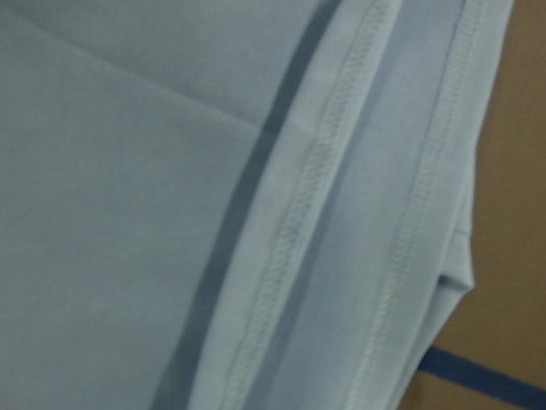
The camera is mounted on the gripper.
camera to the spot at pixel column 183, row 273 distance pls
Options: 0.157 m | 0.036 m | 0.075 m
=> 0.157 m
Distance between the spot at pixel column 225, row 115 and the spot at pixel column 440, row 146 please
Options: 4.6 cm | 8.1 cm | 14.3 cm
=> 8.1 cm
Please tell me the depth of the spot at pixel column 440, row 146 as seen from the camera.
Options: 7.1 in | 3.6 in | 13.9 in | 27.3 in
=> 7.1 in
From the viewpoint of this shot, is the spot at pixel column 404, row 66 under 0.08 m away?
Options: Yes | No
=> No
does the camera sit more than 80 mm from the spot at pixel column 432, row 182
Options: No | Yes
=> Yes
